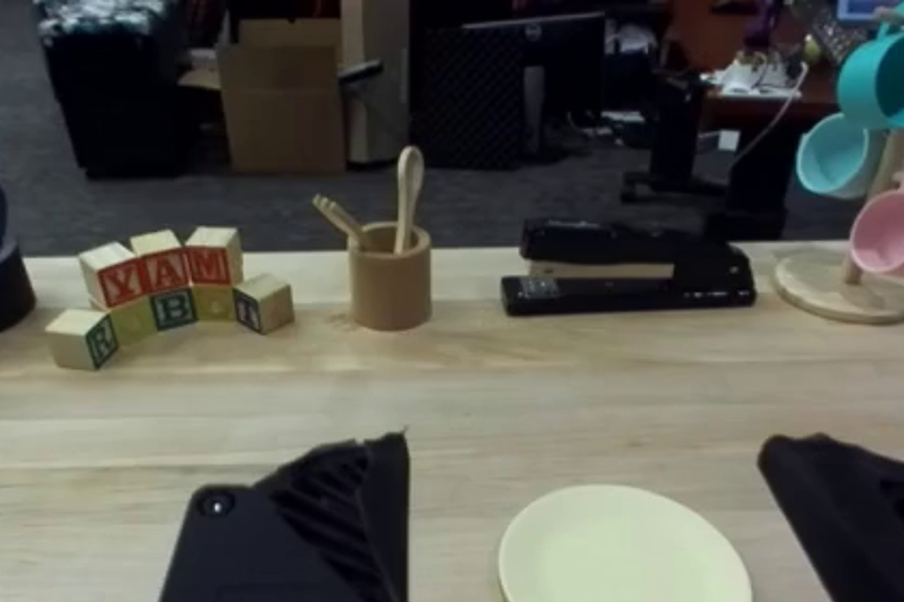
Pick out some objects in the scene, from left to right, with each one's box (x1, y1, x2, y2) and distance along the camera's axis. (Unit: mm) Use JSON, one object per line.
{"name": "wooden letter block", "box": [45, 310, 118, 370], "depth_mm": 512}
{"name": "wooden letter block", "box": [80, 243, 149, 310], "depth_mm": 524}
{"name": "wooden letter block", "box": [110, 297, 157, 346], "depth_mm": 548}
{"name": "wooden letter block", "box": [131, 230, 189, 292], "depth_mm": 538}
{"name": "wooden letter block", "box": [151, 290, 196, 331], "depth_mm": 561}
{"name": "wooden letter block", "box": [185, 228, 243, 286], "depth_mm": 542}
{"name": "wooden letter block", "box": [192, 286, 235, 322], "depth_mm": 567}
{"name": "cardboard box", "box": [217, 19, 347, 174], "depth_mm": 2988}
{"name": "wooden letter block", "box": [235, 275, 295, 333], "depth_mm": 545}
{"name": "wooden cup", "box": [349, 221, 433, 331], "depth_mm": 543}
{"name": "wooden spoon", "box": [394, 146, 424, 254], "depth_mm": 550}
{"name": "black stapler", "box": [502, 219, 755, 316], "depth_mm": 562}
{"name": "teal mug", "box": [796, 114, 885, 200], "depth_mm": 561}

